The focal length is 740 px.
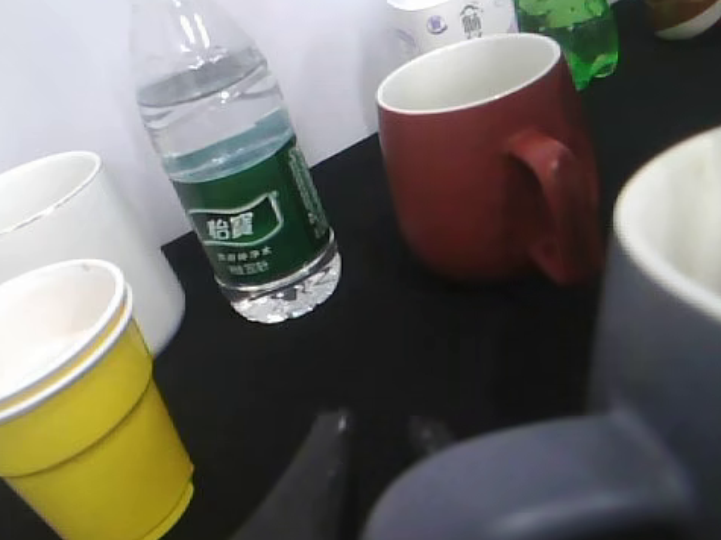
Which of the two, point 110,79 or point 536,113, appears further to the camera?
point 110,79

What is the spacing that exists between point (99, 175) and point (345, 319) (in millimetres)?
123

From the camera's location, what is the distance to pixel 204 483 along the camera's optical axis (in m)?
0.26

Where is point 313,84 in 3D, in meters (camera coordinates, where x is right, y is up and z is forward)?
(-0.029, 0.115, 0.462)

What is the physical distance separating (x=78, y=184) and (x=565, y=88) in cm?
22.0

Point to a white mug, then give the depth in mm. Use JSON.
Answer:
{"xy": [44, 234], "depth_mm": 302}

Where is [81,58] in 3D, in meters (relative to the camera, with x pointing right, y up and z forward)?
(-0.143, 0.109, 0.387)

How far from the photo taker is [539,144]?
26.5 cm

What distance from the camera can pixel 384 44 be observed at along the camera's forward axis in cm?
48.0

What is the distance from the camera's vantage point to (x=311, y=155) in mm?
476

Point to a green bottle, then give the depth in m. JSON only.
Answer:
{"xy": [560, 0], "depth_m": 0.437}

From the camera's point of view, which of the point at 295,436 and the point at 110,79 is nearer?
the point at 295,436

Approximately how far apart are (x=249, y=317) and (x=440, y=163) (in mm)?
119

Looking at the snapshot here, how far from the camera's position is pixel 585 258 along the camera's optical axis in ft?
0.90

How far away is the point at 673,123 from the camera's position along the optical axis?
388 mm

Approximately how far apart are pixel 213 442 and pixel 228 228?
0.289ft

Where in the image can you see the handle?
[515, 507]

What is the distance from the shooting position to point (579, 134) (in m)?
0.29

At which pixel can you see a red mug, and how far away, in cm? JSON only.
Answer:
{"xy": [492, 160], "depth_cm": 27.7}

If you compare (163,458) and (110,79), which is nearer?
(163,458)

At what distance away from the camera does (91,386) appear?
0.21 metres
